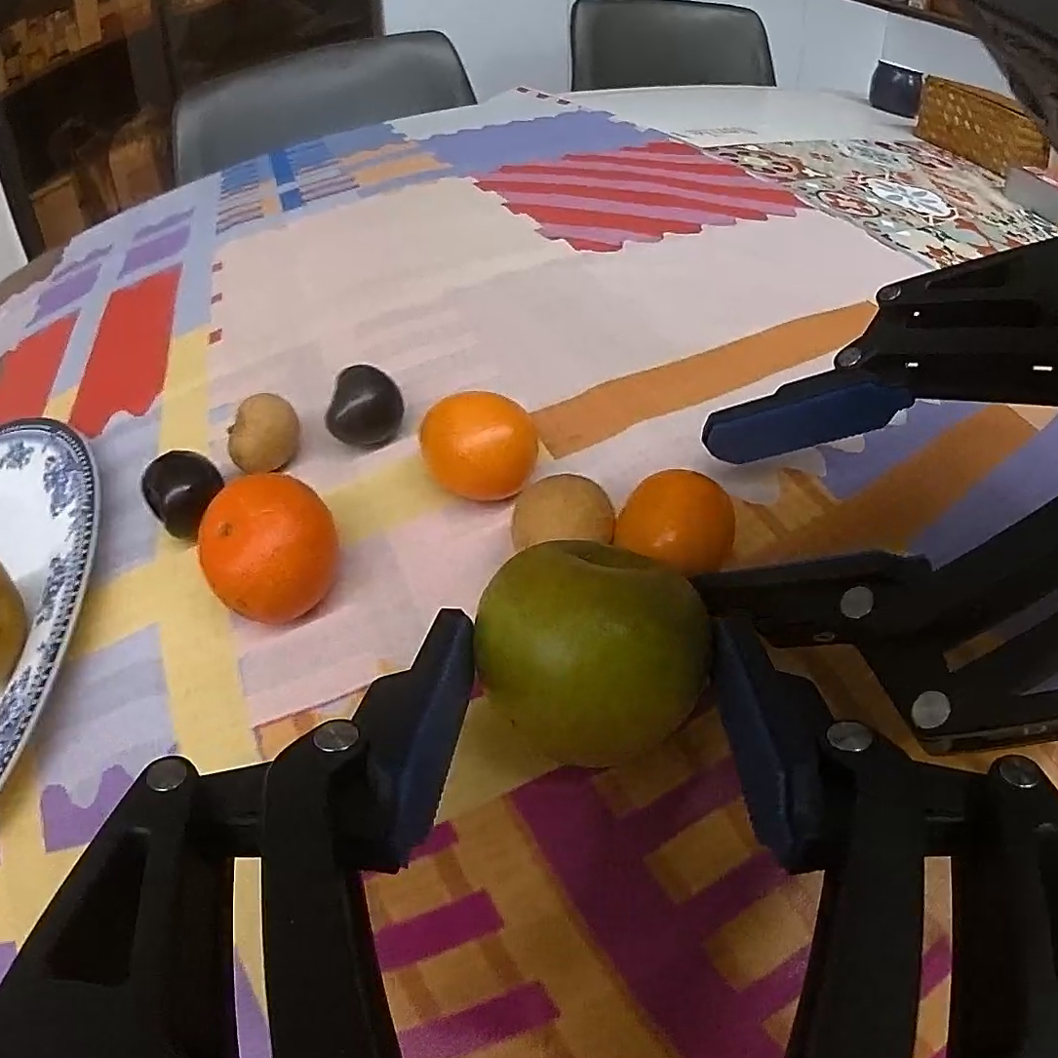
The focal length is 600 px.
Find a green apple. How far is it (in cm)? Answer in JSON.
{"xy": [589, 637], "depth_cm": 10.2}
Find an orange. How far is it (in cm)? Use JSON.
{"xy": [264, 536], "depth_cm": 13.3}
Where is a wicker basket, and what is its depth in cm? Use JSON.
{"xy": [985, 127], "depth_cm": 53.6}
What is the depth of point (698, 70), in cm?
81.8
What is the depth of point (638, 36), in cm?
77.5
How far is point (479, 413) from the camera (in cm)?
16.8
